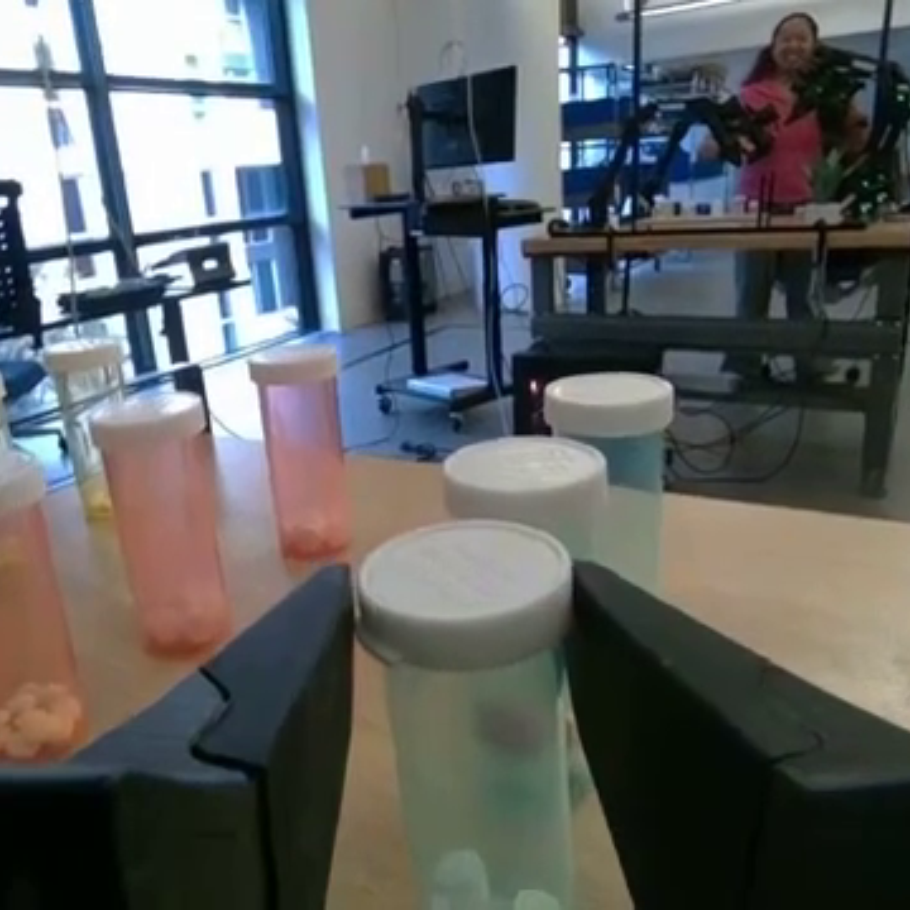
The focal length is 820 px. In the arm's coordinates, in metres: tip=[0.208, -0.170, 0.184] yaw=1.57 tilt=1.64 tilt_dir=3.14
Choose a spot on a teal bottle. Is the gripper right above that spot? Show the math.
Teal bottle: pixel (468, 607)
Going straight down, the gripper lands at: (472, 593)
Error right in the image ~ -0.002 m
Error up in the image ~ -0.014 m
Image right, in the arm's axes = (cos(yaw), sin(yaw)) = (cos(1.57), sin(1.57)) = (0.001, 1.000)
Image up, in the arm's axes = (-sin(yaw), cos(yaw)) = (-1.000, 0.001)
Move = error right * image right + error up * image up = -0.002 * (0.001, 1.000) + (-0.014) * (-1.000, 0.001) = (0.014, -0.002) m
Goal = tip + move = (0.208, -0.170) + (0.014, -0.002) = (0.222, -0.172) m
Distance to move = sqrt(0.014**2 + (-0.002)**2) = 0.014 m
Lined up (within 0.02 m)? 0.014 < 0.02, so yes
